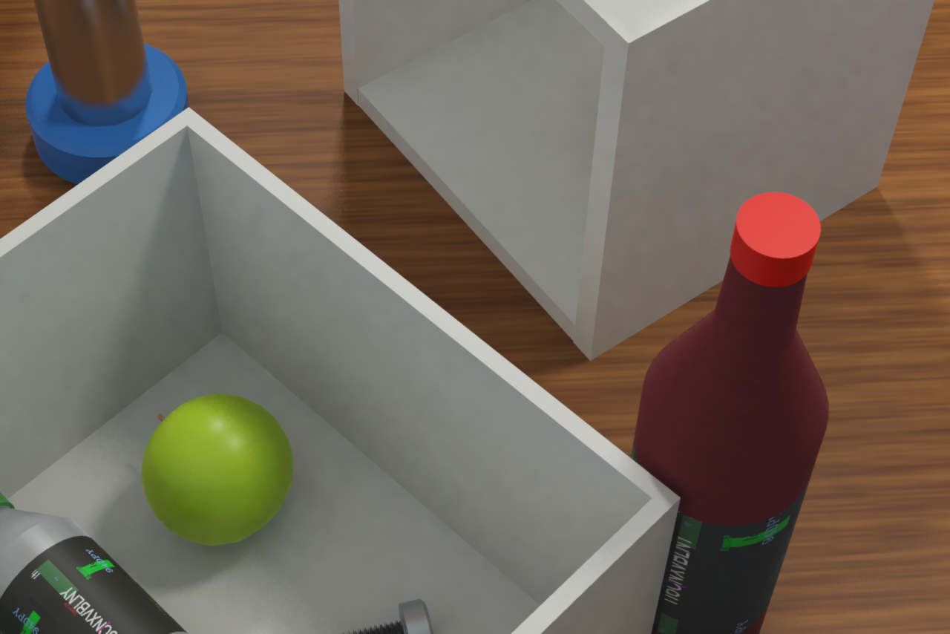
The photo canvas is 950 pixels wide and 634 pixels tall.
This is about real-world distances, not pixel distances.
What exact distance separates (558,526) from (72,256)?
25.5 centimetres

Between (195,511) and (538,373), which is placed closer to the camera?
(195,511)

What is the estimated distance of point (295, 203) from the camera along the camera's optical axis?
813 mm

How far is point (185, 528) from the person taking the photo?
860mm

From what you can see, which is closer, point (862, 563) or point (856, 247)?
point (862, 563)

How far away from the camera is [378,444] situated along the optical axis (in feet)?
2.982

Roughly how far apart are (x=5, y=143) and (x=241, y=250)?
0.243m

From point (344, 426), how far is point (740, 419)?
28.5cm

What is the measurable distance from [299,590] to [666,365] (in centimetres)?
25.7

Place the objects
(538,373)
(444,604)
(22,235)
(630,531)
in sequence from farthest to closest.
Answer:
(538,373), (444,604), (22,235), (630,531)

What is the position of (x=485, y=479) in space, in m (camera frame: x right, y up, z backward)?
(0.005, -0.075, -0.838)

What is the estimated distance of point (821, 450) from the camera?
0.941m

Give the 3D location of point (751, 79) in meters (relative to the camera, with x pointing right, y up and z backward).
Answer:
(0.132, 0.114, -0.863)

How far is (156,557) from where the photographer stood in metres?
0.895

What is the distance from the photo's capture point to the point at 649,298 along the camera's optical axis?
963mm

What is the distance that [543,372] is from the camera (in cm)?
96.7

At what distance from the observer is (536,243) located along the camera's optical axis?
99.9 centimetres
